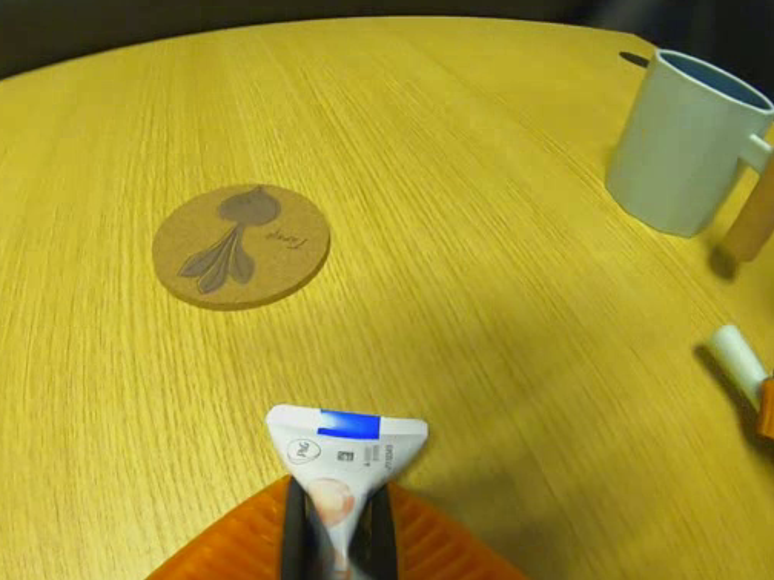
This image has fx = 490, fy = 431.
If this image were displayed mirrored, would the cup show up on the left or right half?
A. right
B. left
B.
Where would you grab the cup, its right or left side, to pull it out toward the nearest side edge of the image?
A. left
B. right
B.
